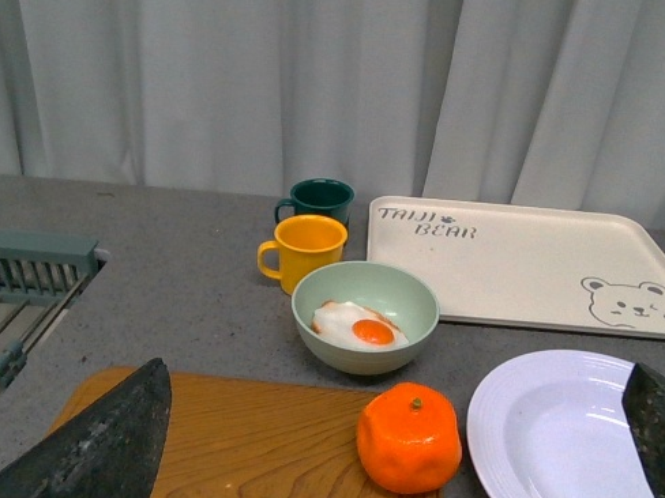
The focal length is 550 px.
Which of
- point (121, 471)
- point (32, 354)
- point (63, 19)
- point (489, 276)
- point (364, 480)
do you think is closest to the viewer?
point (121, 471)

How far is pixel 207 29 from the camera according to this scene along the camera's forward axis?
692 millimetres

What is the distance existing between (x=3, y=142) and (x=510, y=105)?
718mm

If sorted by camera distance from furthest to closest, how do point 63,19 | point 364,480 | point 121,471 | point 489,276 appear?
point 63,19
point 489,276
point 364,480
point 121,471

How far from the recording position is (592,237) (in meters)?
0.737

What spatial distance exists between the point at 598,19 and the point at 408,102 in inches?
9.35

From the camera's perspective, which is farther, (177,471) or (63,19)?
(63,19)

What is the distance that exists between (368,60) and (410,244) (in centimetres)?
23.6

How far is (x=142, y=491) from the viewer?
3.42 inches

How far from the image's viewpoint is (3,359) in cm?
51.1

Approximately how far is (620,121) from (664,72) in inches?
2.84

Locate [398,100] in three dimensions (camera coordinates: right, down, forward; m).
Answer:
(0.086, -0.192, 0.712)

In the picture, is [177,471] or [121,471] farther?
[177,471]

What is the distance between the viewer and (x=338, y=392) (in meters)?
0.453

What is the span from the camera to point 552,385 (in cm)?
45.7

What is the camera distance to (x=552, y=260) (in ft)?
2.225

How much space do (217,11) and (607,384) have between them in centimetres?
59.7

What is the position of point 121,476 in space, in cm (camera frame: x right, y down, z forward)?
(-3.2, 3.4, 8.0)

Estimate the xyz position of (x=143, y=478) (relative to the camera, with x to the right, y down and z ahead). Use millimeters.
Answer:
(-31, 38, 87)

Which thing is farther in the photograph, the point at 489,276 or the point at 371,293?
the point at 489,276

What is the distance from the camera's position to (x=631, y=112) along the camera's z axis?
0.698 metres

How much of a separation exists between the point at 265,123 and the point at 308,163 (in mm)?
83

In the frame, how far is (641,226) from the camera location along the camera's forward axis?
772 mm
